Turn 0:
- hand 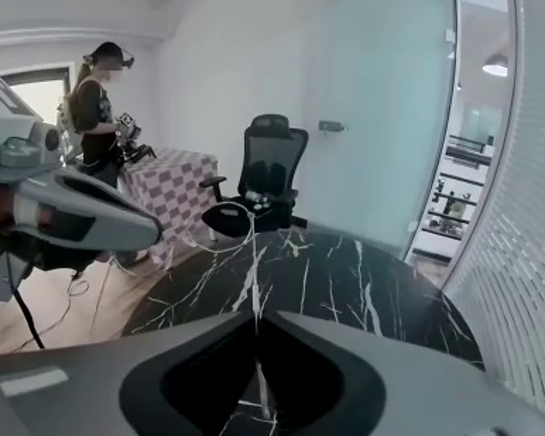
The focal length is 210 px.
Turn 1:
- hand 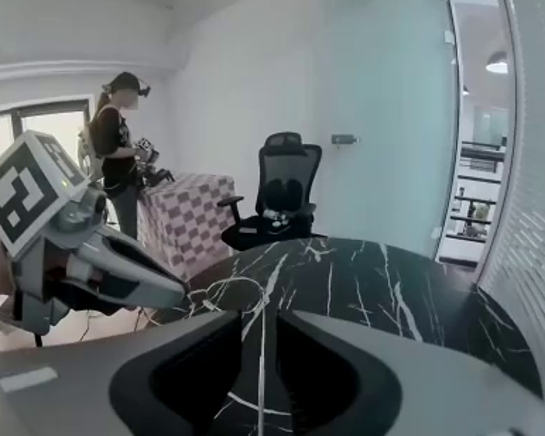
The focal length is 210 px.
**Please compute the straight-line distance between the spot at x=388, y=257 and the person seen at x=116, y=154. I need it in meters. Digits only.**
1.62

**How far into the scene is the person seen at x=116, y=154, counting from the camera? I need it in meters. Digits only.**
1.20

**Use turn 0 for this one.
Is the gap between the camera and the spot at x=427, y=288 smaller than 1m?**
yes

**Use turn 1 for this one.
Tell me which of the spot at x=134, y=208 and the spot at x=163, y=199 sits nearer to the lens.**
spot at x=163, y=199

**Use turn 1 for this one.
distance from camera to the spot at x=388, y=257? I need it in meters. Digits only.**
0.59

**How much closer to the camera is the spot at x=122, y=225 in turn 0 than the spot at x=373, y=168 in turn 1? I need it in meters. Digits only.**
1.43

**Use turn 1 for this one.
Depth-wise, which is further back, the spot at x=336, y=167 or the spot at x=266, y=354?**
spot at x=336, y=167

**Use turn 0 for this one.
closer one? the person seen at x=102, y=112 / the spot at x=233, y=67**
person seen at x=102, y=112

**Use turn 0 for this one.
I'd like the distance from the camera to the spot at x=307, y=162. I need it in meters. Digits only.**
1.79

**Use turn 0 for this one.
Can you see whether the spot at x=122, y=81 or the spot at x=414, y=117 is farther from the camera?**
spot at x=122, y=81

